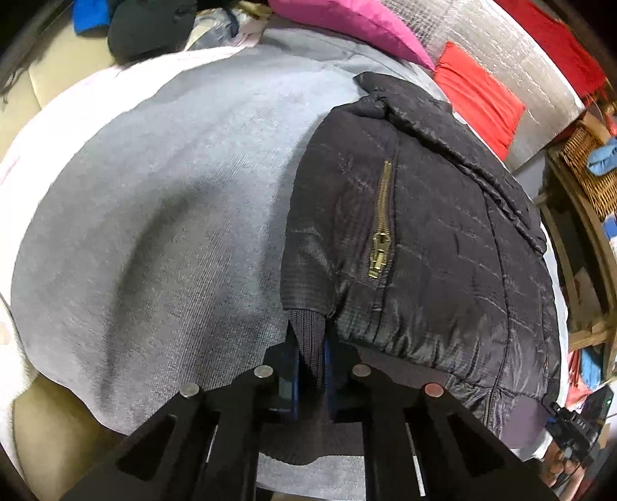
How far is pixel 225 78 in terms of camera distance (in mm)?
229

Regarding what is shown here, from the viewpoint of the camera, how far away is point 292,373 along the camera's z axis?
0.079 m

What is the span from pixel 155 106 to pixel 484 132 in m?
0.864

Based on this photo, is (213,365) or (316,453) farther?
(213,365)

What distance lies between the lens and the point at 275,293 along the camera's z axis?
144 millimetres

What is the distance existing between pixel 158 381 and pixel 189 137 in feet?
0.637

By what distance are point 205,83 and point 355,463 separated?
0.408m

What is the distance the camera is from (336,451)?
9.9 centimetres

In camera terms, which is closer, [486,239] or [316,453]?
[316,453]

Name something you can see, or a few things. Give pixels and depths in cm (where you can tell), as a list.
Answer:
- black quilted jacket [424, 239]: 16.9 cm
- wicker basket [595, 191]
- grey blanket [173, 192]: 14.8 cm
- pink cushion [347, 23]
- red cushion [478, 100]: 49.6 cm

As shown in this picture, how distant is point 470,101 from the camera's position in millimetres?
499

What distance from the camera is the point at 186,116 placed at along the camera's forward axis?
182mm

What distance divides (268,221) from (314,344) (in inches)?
3.78

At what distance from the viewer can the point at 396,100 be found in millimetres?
248

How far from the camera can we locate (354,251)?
139mm

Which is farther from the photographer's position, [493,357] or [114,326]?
[493,357]

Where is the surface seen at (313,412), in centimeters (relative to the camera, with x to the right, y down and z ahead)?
(0.2, 6.4, 9.0)

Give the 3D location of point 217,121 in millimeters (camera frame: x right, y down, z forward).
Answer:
(-89, -141, 190)
